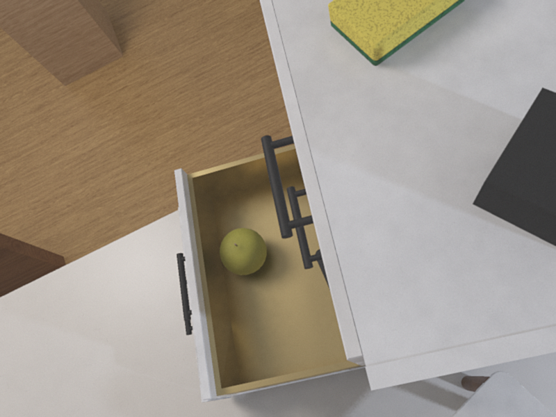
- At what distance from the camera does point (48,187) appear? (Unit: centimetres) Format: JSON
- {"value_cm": 217.6}
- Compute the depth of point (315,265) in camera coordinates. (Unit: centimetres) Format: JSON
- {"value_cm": 73.1}
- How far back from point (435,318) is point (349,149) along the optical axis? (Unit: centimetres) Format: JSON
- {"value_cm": 5.4}
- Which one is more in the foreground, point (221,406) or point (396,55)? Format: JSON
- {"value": "point (396,55)"}
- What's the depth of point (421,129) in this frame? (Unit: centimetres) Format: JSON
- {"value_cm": 34.2}
